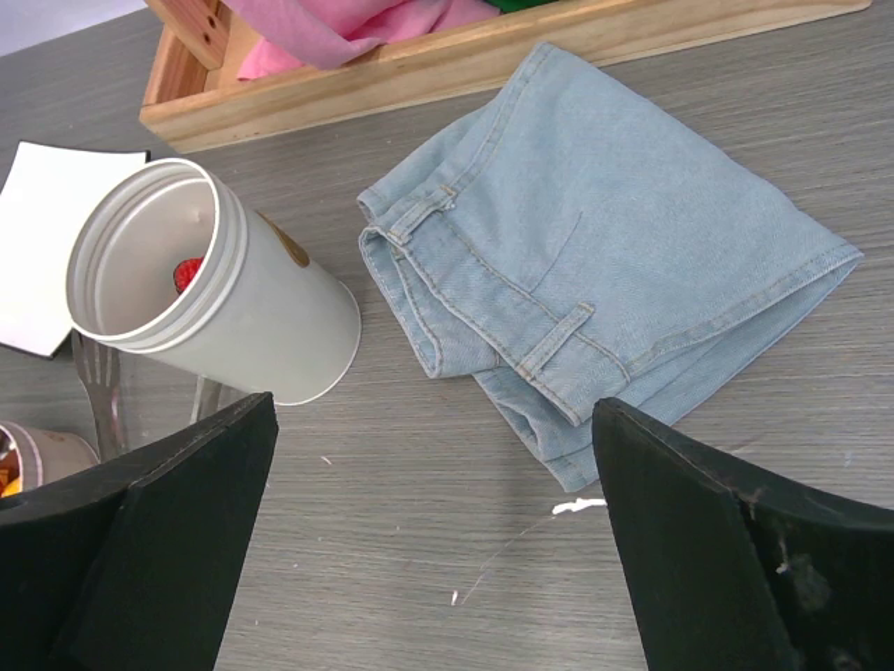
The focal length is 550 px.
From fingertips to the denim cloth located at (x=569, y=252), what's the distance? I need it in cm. 23.1 cm
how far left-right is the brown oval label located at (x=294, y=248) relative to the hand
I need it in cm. Left 8.8 cm
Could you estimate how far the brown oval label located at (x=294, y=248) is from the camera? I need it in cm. 33.8 cm
